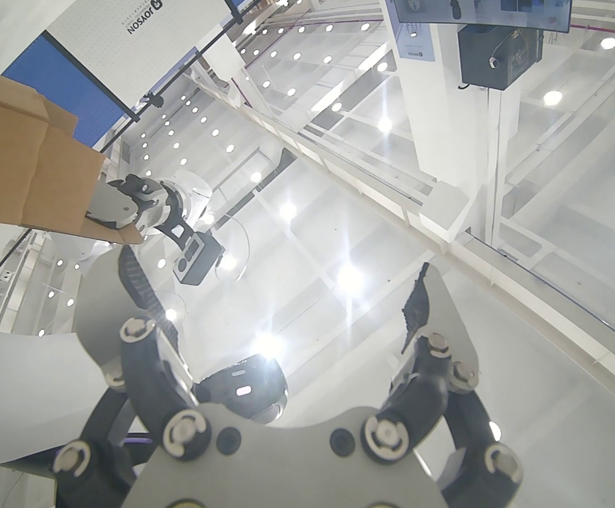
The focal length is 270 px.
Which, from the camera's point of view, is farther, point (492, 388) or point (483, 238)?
point (483, 238)

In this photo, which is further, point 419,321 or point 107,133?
point 107,133

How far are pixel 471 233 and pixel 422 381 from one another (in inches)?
229.24

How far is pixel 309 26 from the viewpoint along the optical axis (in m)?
7.700

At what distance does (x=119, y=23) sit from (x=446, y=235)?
4.994 metres

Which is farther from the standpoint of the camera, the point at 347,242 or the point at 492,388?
the point at 347,242

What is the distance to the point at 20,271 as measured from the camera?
4554 millimetres

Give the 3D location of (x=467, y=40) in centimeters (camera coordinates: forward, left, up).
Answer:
(271.3, -166.5, 220.8)

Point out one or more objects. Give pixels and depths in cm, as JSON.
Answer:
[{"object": "ceiling", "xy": [336, 206], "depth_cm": 666.0}]

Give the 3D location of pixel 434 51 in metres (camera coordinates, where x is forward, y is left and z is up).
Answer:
(2.939, -1.420, 2.253)

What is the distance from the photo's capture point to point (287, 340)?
5.610 meters

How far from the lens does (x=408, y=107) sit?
387.3 centimetres

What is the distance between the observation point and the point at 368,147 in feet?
21.127

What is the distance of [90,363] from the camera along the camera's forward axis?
437 millimetres

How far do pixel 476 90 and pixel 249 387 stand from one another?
433.3cm

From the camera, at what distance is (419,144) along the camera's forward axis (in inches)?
168.26

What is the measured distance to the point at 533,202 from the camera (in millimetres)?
5047

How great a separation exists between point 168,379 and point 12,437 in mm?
531
